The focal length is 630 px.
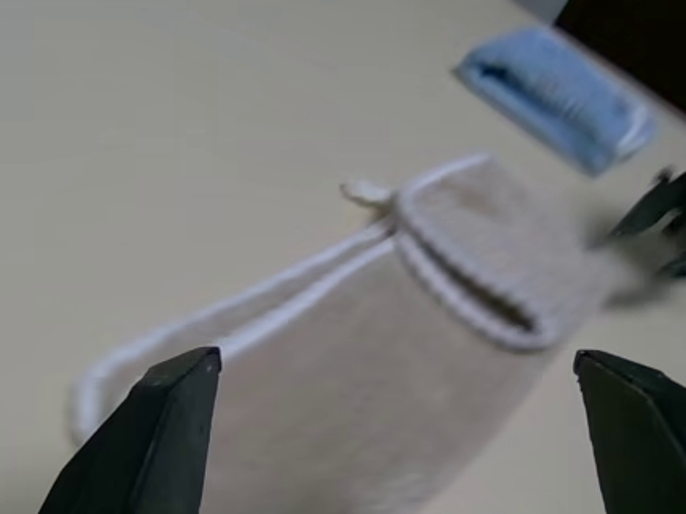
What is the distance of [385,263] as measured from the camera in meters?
0.373

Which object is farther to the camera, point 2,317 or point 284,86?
point 284,86

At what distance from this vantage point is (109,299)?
0.920ft

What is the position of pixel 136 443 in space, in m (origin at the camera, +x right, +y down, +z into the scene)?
(-0.028, 0.026, 0.084)

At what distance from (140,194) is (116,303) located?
7.6 centimetres

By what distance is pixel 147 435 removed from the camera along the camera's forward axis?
0.281 feet

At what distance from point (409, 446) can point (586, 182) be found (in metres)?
0.368

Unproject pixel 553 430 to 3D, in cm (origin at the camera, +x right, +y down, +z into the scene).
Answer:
(11.3, 9.4, 33.4)

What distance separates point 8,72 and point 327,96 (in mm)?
218

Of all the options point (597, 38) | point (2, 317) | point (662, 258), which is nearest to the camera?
point (2, 317)

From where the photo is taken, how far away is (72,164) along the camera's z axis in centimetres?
33.1

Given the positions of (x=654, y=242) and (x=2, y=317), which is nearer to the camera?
(x=2, y=317)

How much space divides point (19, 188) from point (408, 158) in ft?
0.874

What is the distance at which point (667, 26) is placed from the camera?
174.1 cm

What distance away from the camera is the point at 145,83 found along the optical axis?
0.406 metres

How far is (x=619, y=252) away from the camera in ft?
1.663

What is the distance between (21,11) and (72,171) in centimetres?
15.3

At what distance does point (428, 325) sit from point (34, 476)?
0.210 meters

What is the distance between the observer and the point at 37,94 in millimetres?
359

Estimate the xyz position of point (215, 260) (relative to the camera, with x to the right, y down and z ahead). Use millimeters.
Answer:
(-65, 2, 322)

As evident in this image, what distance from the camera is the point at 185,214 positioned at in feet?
1.109

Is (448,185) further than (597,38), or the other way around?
(597,38)

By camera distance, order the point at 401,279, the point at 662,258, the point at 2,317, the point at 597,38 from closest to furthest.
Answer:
the point at 2,317 < the point at 401,279 < the point at 662,258 < the point at 597,38
